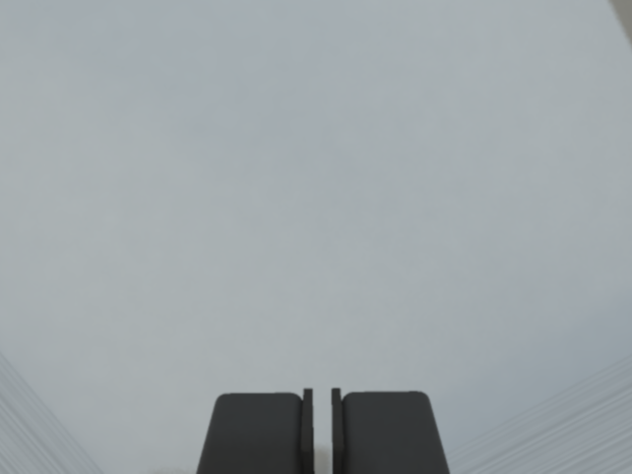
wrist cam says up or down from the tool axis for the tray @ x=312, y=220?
Up

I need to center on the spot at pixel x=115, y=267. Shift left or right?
Left

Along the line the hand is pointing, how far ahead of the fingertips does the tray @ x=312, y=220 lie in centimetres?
8.7 centimeters

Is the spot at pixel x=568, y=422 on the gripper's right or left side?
Right

